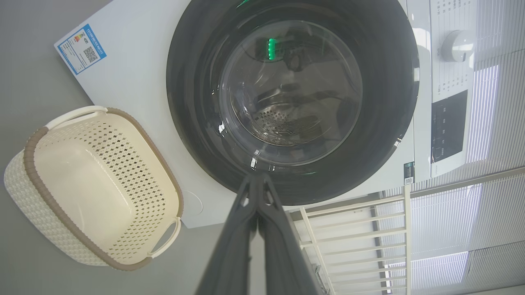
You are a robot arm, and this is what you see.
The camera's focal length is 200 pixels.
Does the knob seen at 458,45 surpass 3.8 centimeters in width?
Yes
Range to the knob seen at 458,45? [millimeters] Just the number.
319
